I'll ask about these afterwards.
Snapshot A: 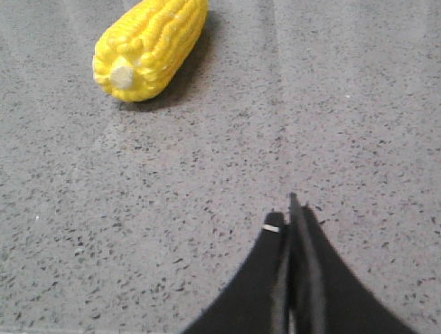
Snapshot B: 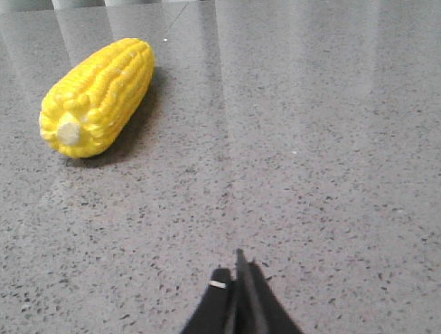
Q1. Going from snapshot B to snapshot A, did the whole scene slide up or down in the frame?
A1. up

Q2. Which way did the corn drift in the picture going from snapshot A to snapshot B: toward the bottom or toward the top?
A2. toward the bottom

